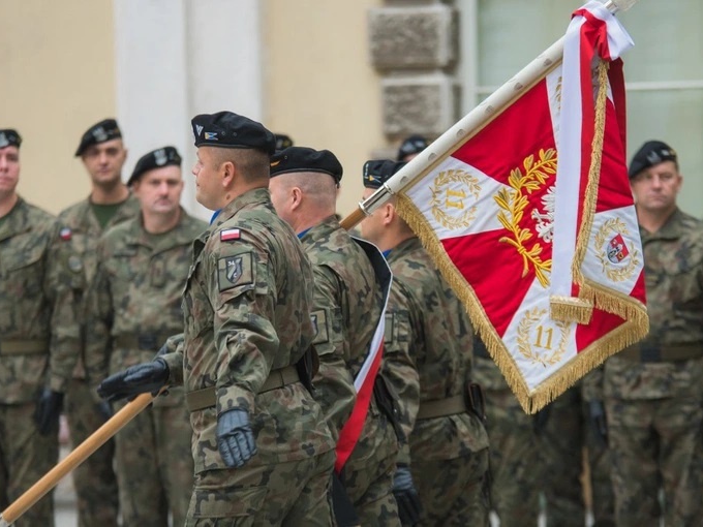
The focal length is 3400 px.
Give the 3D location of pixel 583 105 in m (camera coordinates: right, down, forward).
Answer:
(0.85, -0.57, 12.39)

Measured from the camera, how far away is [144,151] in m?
20.8

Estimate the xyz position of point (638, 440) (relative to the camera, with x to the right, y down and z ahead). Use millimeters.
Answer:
(1426, 881, 16906)

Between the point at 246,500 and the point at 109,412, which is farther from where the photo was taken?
the point at 109,412

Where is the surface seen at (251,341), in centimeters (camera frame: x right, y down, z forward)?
(-30, 23, 1008)

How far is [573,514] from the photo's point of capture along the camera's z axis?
1817 centimetres

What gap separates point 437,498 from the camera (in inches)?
550

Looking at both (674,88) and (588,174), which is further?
(674,88)

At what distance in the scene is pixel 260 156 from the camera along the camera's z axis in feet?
36.8

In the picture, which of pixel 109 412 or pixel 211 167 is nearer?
pixel 211 167

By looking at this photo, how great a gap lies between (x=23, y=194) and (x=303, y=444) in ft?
36.3

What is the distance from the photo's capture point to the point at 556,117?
1259 cm

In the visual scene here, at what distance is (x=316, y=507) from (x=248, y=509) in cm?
56

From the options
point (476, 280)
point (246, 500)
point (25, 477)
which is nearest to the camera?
point (246, 500)

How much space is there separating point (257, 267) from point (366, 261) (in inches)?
84.1

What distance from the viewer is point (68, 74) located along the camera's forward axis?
21516mm

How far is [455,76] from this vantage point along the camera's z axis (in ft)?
67.1

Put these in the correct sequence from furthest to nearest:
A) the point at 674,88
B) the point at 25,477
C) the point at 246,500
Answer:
the point at 674,88 > the point at 25,477 > the point at 246,500

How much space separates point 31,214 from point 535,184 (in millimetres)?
5083

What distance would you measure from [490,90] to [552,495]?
3289 millimetres

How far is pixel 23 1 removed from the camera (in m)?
21.6

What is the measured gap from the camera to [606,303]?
40.8 feet

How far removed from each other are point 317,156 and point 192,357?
1977 mm
